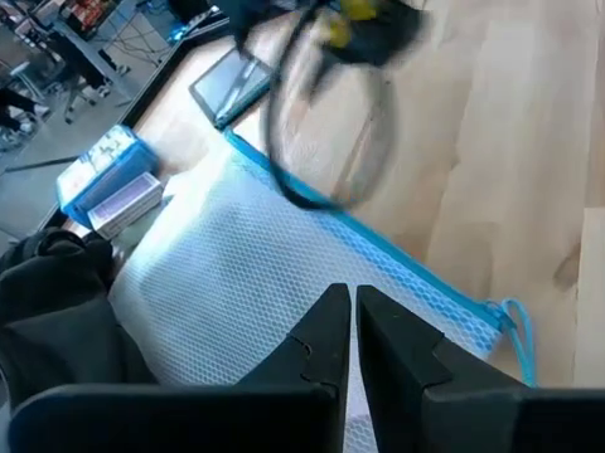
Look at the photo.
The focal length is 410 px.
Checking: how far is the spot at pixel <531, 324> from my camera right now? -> Around 21.5 cm.
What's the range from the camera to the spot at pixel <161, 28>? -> Around 337.8 cm.
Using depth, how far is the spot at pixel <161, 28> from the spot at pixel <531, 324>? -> Around 380.6 cm.
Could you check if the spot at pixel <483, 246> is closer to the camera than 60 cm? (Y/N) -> Y.
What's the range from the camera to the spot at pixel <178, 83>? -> Around 72.5 cm.
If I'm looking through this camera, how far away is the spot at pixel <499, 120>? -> Around 30.5 cm.
